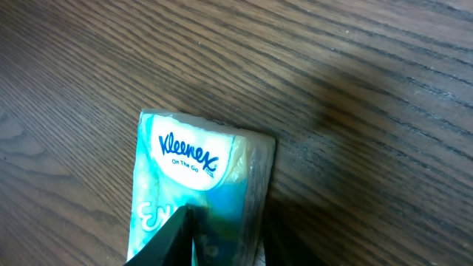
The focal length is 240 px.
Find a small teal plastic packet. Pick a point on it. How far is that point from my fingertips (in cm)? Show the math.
Where the fingertips would meet: pixel (234, 219), depth ≈ 9.5 cm
Small teal plastic packet: pixel (204, 161), depth ≈ 8.3 cm
Ahead = object depth − fingertip depth = 8.3 − 9.5 = -1.2 cm
Right of the fingertips ≈ -1.0 cm
Down from the fingertips ≈ -2.5 cm
Total distance = √(ahead² + right² + down²) = √((-1.2)² + (-1.0)² + (-2.5)²) = 2.9 cm
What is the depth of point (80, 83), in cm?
15.0
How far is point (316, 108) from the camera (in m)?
0.091
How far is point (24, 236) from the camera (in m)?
0.188
